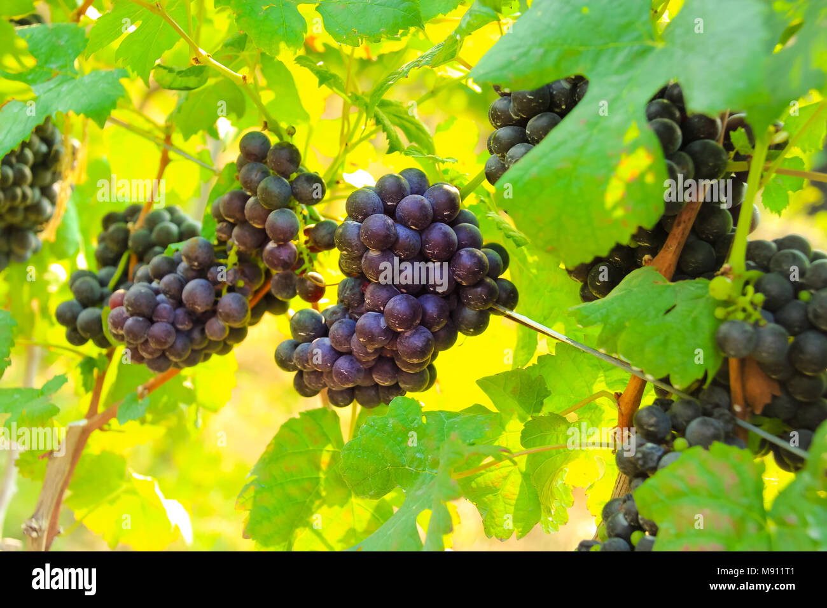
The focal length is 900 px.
Compute the real length of the grape bunch @ <396, 294>. Answer in a sentence. -> I'd put the grape bunch @ <396, 294> at 138 mm.
In the real world, how wide is the grape bunch @ <396, 294>? Answer in a sentence. -> It's about 94 mm across.
